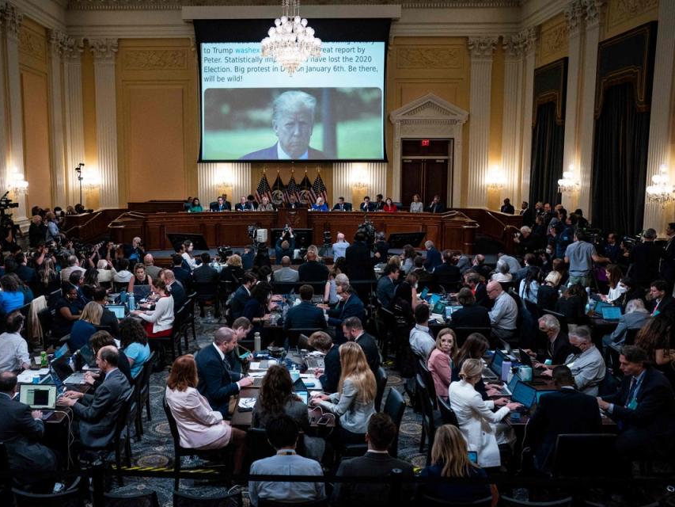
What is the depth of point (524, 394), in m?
5.746
